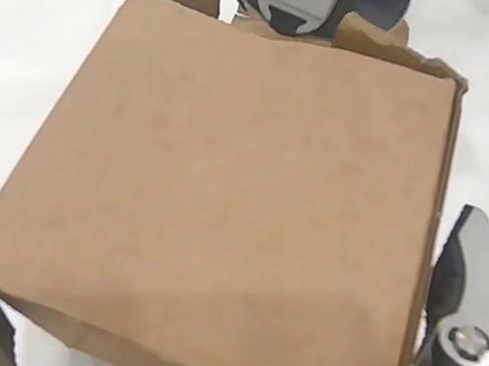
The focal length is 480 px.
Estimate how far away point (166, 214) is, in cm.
9.7
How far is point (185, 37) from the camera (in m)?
0.121
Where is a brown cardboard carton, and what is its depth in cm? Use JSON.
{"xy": [240, 213], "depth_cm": 9.5}
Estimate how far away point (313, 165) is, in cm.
10.1
